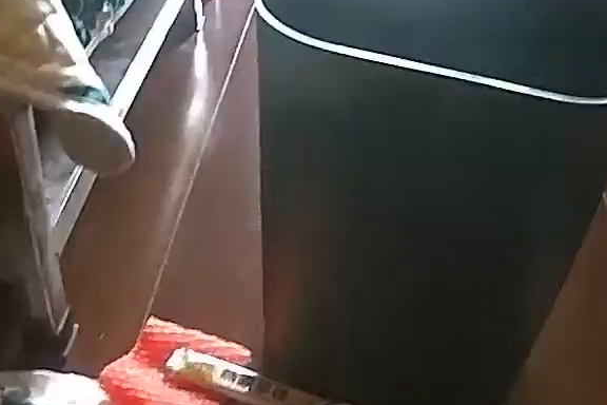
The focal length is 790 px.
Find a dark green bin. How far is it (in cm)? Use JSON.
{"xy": [451, 89], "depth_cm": 34.7}
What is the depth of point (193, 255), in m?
0.631
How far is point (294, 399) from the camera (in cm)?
49.3
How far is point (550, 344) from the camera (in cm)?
55.1
